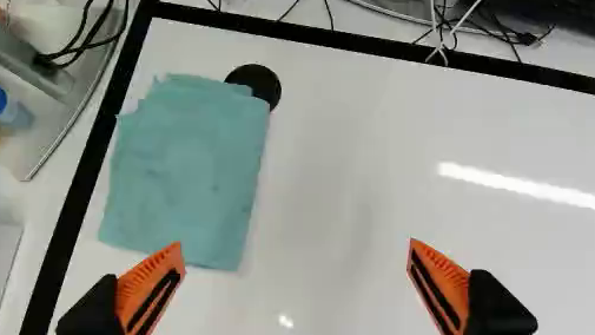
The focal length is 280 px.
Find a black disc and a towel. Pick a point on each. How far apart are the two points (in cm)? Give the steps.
Black disc: at (258, 80), depth: about 41.9 cm
Towel: at (191, 168), depth: about 37.9 cm
Gap in the image plane: about 15.8 cm
Depth gap = 41.9 - 37.9 = 4.0 cm
Total distance = sqrt(gap in the image plane^2 + depth gap^2) = sqrt(15.8^2 + 4.0^2) = 16.3 cm
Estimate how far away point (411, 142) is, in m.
0.400
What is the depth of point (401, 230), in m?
0.376
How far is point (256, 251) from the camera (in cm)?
37.2
